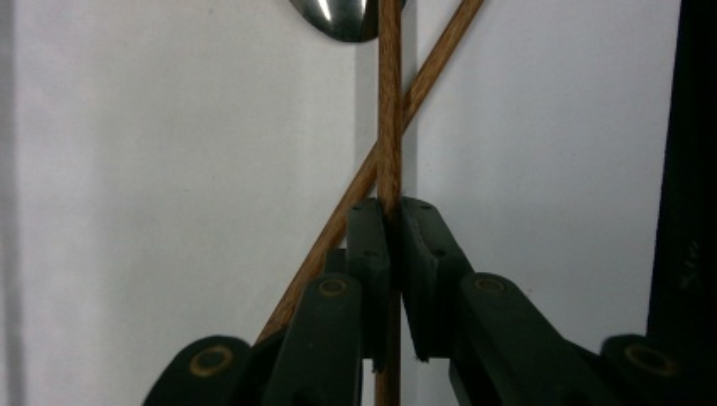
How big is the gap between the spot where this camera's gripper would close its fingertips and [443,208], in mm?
19

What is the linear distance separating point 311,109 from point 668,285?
0.674 ft

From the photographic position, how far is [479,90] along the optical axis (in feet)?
0.373

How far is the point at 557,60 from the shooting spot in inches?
4.35

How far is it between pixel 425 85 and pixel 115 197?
4.51 inches

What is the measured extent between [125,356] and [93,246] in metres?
0.042

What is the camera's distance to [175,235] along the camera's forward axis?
0.424ft

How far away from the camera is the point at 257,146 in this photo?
0.124 metres

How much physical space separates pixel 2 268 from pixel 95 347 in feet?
0.155

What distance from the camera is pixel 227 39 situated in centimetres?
12.3

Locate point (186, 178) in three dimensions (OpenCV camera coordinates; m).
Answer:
(-0.060, -0.009, 0.127)

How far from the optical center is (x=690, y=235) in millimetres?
182

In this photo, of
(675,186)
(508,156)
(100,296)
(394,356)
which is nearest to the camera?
(394,356)

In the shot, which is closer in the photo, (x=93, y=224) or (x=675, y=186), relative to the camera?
(x=93, y=224)

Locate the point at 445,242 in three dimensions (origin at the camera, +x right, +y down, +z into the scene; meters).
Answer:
(0.018, 0.008, 0.077)

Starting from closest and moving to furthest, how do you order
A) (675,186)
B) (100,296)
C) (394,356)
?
(394,356)
(100,296)
(675,186)

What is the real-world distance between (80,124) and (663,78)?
0.629 ft

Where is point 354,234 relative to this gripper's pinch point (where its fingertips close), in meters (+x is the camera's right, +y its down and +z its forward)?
(-0.011, 0.000, -0.030)

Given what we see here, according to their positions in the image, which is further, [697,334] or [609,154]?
[697,334]

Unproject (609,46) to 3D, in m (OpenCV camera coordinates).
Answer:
(0.075, -0.047, 0.108)

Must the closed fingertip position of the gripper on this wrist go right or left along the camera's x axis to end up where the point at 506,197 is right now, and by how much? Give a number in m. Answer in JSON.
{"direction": "right", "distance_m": 0.037}

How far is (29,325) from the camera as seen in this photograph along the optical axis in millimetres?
138

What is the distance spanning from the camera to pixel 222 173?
126mm

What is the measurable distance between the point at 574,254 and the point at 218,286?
11.7 cm

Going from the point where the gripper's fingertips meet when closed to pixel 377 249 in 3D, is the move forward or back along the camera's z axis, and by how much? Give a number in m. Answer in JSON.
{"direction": "back", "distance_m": 0.037}

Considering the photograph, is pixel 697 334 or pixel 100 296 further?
pixel 697 334

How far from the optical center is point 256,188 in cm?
12.5
